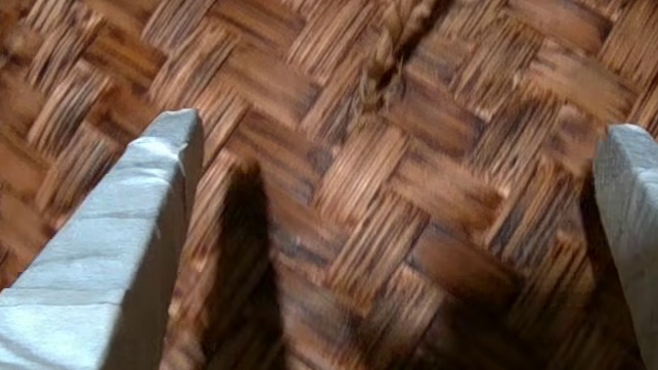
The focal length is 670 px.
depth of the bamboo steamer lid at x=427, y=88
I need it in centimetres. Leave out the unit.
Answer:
15.9
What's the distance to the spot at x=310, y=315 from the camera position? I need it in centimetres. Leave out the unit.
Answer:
15.2
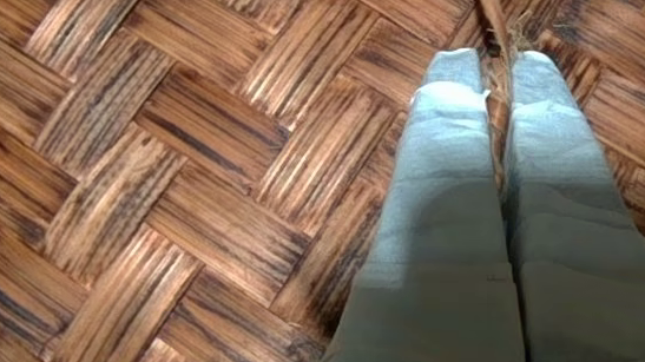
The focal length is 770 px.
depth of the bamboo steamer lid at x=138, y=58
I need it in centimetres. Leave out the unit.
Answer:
14.0
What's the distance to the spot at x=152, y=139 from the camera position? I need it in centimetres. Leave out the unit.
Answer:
13.6
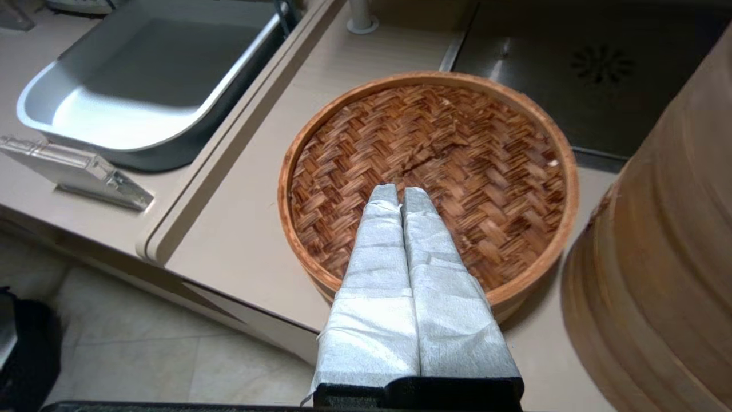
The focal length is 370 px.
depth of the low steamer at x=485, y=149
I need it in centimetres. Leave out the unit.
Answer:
35.0
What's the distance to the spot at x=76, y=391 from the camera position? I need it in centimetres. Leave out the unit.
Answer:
141.4
